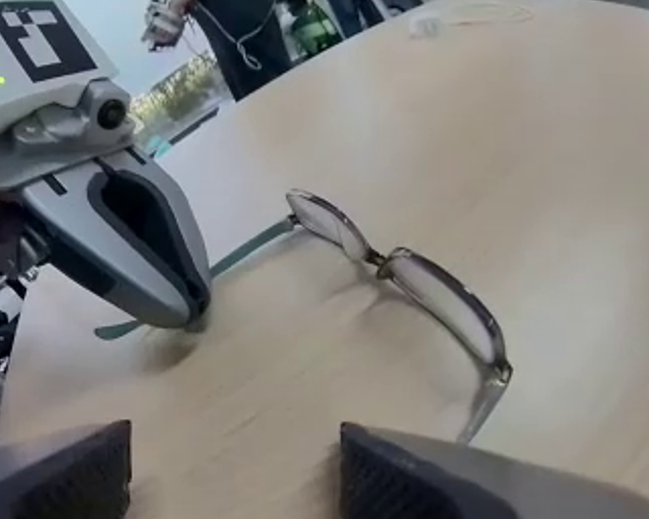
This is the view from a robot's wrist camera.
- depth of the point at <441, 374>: 117mm.
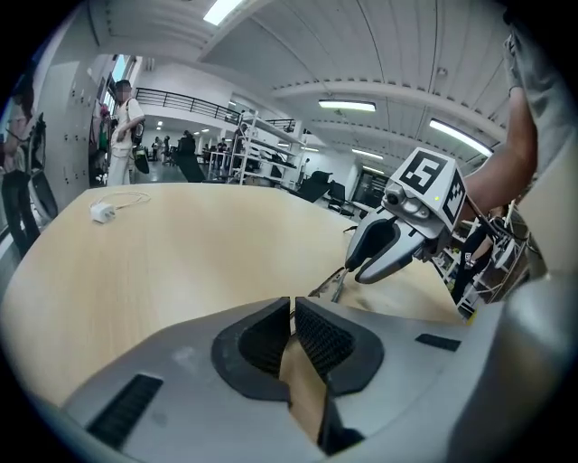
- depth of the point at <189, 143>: 1275mm.
